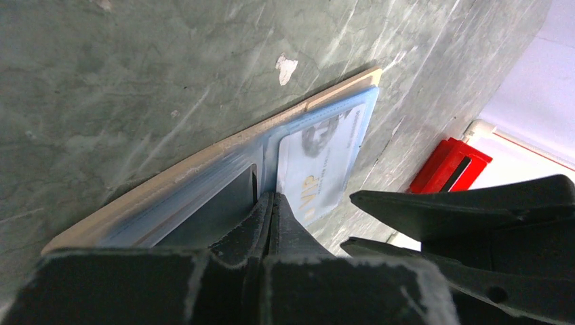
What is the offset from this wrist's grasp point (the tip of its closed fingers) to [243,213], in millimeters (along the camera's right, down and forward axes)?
(-14, 5, -16)

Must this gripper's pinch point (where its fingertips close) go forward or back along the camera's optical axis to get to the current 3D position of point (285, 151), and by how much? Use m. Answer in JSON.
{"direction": "back", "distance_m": 0.018}

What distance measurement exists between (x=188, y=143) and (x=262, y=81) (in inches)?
1.34

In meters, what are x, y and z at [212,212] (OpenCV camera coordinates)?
(-0.030, 0.019, 0.117)

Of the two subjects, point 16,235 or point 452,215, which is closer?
point 16,235

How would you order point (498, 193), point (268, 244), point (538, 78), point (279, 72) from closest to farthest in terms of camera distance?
point (268, 244) < point (279, 72) < point (498, 193) < point (538, 78)

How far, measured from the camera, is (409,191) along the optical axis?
1.720 ft

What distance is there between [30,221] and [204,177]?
0.160 ft

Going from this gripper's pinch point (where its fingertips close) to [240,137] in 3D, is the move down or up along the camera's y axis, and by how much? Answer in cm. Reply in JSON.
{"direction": "up", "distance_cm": 2.8}

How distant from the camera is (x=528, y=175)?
713mm

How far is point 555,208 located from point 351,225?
210mm

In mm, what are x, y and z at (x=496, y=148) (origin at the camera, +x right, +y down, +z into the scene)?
(543, -41, 750)

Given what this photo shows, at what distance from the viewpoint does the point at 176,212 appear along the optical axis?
103 millimetres

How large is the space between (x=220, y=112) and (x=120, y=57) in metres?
0.036

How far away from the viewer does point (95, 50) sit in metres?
0.062

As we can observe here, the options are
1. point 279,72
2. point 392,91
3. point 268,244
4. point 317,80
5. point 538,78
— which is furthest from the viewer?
point 538,78

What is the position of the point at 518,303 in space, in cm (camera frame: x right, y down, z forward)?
(11.2, 6.8, 14.0)

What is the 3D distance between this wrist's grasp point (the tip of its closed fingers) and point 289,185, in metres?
0.010

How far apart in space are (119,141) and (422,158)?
0.458m

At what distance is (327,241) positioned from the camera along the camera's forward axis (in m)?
0.307

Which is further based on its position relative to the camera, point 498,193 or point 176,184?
point 498,193

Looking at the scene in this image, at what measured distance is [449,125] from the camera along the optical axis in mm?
467

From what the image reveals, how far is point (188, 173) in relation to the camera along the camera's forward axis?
10.1 cm

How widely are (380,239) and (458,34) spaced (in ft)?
1.624

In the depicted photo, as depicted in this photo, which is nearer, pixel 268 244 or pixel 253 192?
pixel 268 244

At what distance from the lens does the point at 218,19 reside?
0.079 m

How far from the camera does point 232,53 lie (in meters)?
0.088
